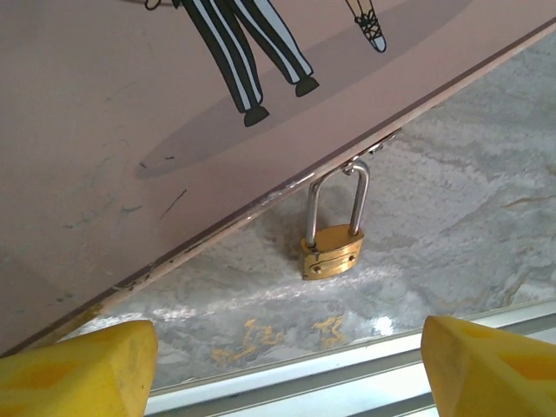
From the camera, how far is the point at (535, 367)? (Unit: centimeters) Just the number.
7.0
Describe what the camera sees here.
A brass padlock with a long silver shackle hangs at the edge of a pinkish panel that has cartoon legs drawn on it. Behind it is a grey, marble-patterned surface with a pale metallic strip along the bottom. Two yellow gripper fingers show in the lower corners.
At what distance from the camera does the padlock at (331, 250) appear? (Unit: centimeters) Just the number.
16.5
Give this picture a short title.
Padlock on an illustrated panel
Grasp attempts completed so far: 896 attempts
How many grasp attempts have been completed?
896 attempts
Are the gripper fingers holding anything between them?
No, the gripper fingers are apart and empty.
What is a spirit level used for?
It is used to check whether a surface is perfectly horizontal or vertical.
